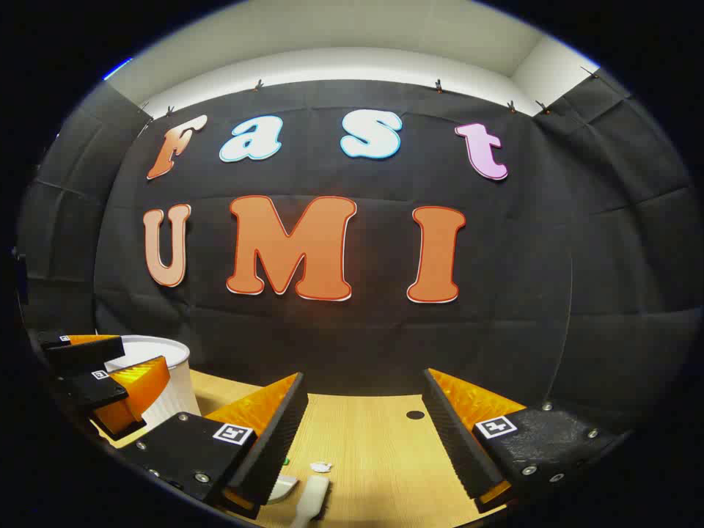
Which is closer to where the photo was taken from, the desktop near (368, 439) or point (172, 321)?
I'd say the desktop near (368, 439).
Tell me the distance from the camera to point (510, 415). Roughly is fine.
Its depth is about 60 mm.
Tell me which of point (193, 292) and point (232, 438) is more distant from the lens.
The more distant is point (193, 292).
